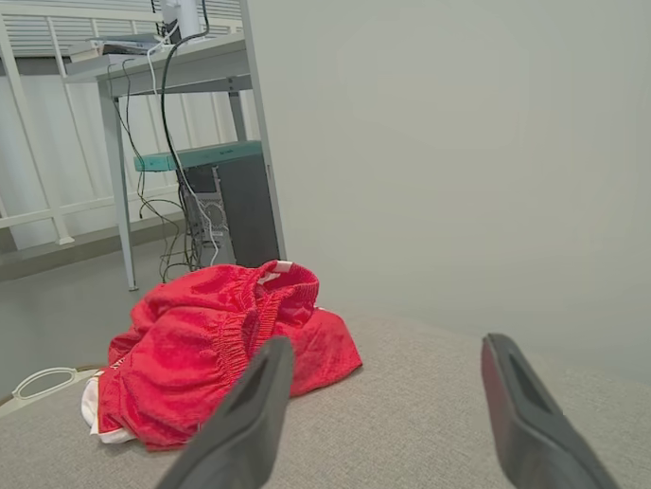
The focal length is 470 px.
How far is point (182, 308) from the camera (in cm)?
38.4
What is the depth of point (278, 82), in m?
0.88
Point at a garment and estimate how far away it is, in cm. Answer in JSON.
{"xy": [202, 346], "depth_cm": 35.2}
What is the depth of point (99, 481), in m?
0.33
